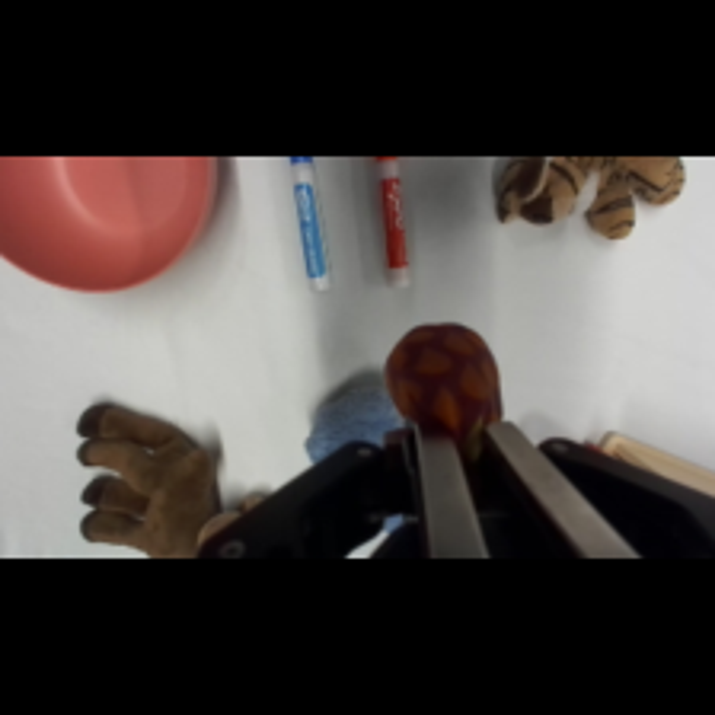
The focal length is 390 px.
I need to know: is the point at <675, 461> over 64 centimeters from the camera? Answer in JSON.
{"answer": false}
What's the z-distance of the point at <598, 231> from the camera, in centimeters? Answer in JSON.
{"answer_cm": 29.9}
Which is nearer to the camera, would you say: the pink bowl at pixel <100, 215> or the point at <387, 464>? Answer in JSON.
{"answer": "point at <387, 464>"}
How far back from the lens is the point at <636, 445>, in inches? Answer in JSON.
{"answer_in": 14.1}
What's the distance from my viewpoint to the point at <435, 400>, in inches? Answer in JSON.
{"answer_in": 4.6}
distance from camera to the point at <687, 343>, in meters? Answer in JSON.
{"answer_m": 0.337}
